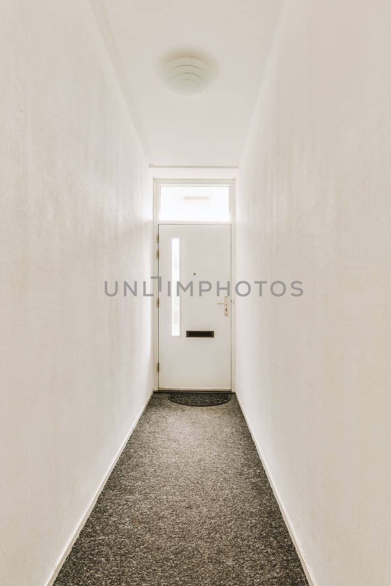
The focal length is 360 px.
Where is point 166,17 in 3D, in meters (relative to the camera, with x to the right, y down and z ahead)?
(-0.16, -1.51, 1.96)

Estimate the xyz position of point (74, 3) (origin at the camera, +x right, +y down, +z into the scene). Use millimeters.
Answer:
(-566, -1356, 1684)

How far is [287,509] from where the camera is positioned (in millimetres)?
1892

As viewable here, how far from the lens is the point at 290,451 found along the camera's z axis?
181 cm

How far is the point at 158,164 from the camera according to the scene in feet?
13.7

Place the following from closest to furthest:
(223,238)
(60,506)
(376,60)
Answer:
1. (376,60)
2. (60,506)
3. (223,238)

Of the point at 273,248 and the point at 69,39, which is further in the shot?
the point at 273,248

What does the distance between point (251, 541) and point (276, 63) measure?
257 centimetres

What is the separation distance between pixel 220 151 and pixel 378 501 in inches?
137

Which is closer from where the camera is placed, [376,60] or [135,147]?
[376,60]

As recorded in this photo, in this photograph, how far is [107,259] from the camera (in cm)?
237

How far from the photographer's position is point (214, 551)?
172 cm

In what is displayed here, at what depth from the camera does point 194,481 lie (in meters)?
2.35

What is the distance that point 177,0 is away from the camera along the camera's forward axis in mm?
1849

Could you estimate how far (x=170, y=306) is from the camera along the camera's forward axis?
450 cm

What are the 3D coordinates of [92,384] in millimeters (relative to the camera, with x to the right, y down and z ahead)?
(-574, 513, 2048)

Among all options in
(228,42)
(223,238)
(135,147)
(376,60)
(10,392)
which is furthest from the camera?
(223,238)

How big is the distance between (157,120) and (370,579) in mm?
3223

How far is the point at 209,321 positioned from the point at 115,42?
3059 millimetres

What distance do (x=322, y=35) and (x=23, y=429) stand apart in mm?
1769

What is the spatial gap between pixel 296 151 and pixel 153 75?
1.39 meters

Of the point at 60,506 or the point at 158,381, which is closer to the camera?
the point at 60,506

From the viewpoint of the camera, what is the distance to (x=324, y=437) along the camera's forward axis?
1318 millimetres
